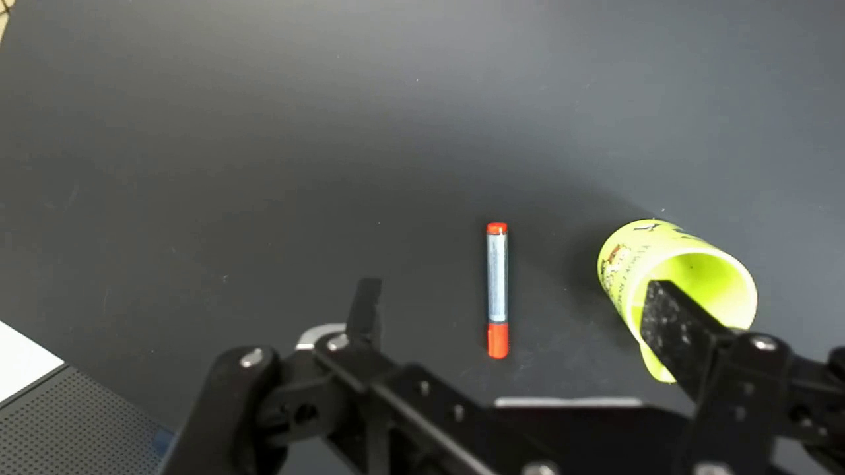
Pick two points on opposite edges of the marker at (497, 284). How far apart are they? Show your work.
Physical size ≈ 12.9 cm
Endpoints: (497, 222), (497, 357)
Size in the image = 357 - 222 = 135 px
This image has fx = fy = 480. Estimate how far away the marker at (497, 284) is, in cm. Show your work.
Depth = focal length × physical size / size in the image = 480 × 12.9 / 135 = 45.9 cm
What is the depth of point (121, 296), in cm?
50.2
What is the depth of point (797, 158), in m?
0.398
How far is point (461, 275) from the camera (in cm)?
45.6
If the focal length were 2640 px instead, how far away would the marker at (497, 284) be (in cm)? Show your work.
Depth = focal length × physical size / size in the image = 2640 × 12.9 / 135 = 252.3 cm
